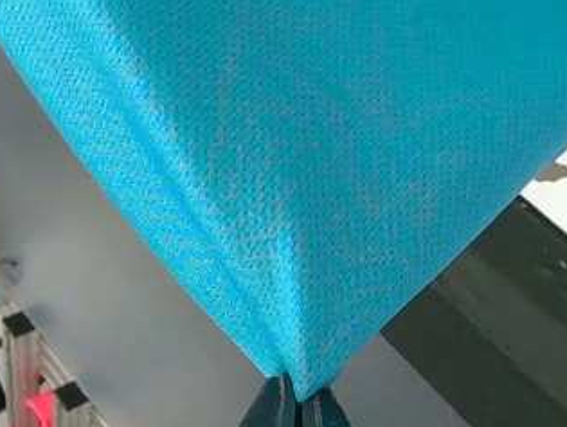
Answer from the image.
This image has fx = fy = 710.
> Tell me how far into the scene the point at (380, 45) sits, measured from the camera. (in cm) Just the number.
14.7
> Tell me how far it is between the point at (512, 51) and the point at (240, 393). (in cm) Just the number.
39.4
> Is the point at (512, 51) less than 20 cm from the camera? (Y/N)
Y
